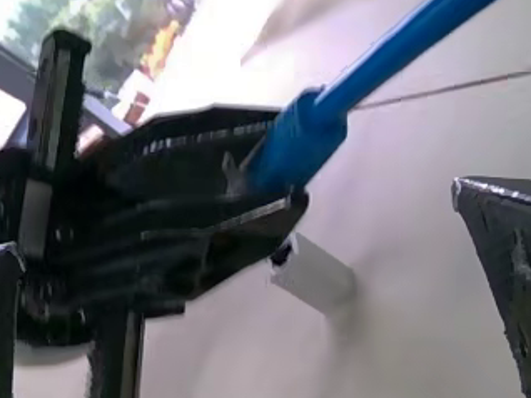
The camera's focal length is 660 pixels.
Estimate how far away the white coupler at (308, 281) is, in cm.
26.9
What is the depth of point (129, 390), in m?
0.17
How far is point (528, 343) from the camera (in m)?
0.08
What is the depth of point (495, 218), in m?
0.09
